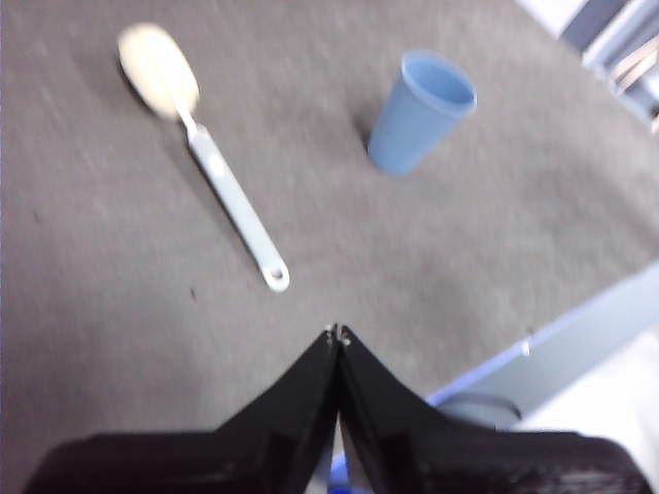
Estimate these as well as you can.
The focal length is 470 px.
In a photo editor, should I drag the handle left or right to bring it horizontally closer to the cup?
Right
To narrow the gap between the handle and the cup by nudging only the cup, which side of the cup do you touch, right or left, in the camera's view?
Right
